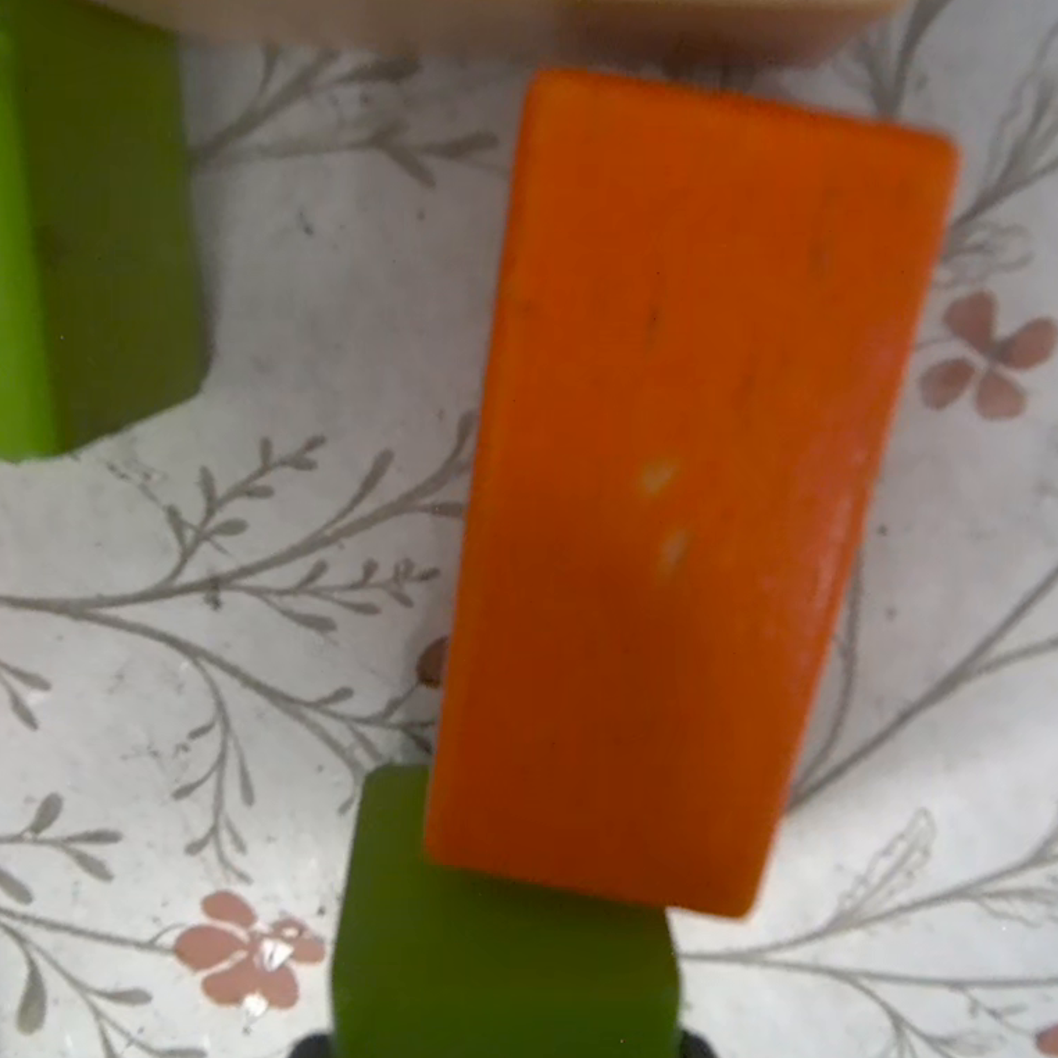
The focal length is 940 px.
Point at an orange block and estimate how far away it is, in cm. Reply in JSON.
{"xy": [725, 232], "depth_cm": 6.3}
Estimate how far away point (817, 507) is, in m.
0.07
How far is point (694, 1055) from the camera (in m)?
0.09
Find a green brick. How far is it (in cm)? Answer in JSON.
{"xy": [503, 989], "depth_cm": 7.7}
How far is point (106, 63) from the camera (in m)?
0.07
